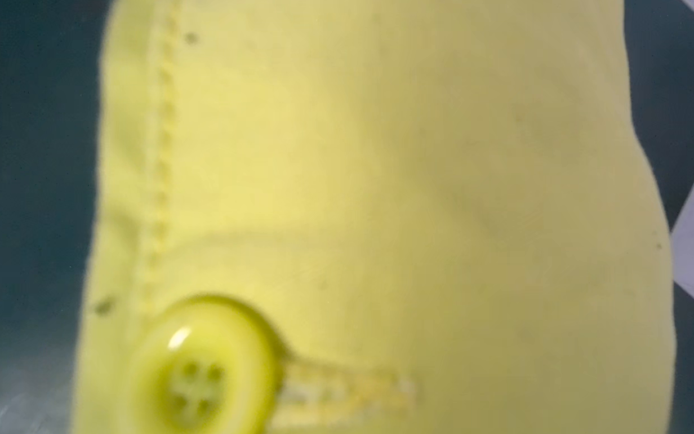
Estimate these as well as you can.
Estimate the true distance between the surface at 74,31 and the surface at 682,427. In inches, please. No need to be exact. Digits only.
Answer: 19
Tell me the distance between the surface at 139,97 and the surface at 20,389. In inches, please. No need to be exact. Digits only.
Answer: 9
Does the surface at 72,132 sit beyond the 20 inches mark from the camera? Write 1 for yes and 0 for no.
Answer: 0
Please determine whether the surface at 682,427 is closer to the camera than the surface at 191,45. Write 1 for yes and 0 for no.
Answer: 0
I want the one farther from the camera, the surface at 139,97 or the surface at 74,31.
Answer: surface at 74,31
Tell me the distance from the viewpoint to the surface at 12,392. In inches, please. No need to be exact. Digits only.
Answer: 9
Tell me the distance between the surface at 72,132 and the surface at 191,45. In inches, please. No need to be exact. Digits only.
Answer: 9
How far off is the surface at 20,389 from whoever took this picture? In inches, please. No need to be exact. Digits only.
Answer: 9
